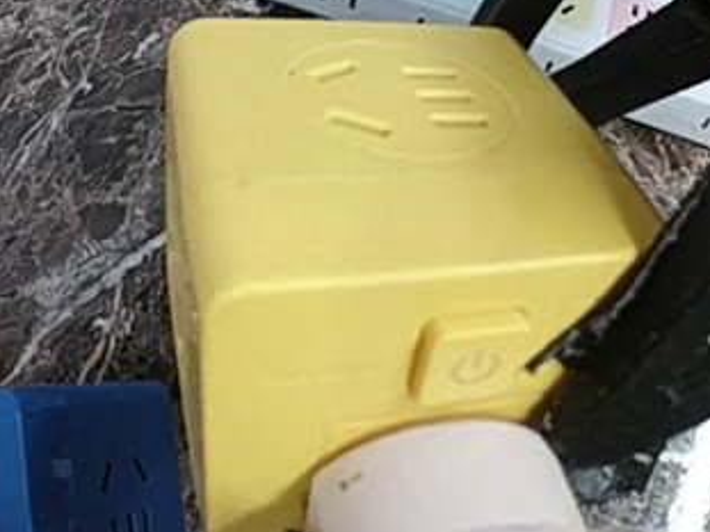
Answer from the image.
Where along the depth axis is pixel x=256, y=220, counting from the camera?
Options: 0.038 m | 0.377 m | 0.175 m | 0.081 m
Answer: 0.081 m
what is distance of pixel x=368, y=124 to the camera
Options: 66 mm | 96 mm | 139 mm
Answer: 96 mm
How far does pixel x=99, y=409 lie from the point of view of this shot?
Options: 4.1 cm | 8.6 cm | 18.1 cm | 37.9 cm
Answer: 18.1 cm
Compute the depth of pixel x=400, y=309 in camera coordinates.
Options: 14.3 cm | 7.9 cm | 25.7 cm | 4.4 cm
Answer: 7.9 cm
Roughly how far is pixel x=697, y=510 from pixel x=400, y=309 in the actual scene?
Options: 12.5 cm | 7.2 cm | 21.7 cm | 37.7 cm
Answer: 21.7 cm
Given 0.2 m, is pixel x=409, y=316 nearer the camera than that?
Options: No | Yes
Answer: Yes
